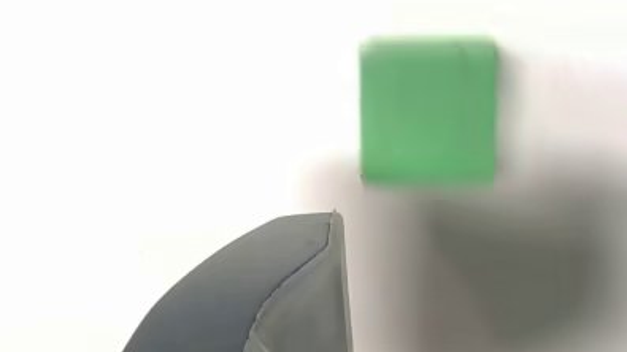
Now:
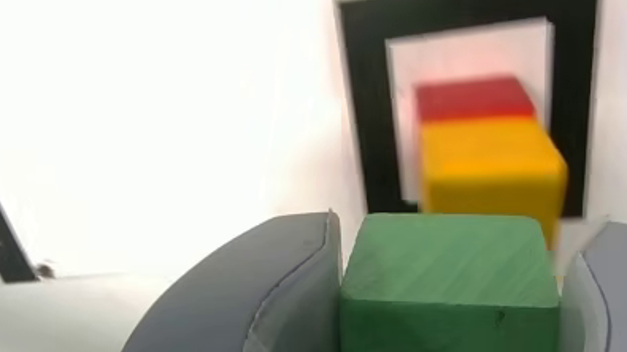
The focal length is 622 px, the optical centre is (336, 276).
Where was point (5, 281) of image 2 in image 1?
out of view
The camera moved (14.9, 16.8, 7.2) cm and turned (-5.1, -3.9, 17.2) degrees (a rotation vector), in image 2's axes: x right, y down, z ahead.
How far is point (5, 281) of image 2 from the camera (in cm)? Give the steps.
Match in image 1: out of view, so can't triangulate
Depth ≈ 31.6 cm
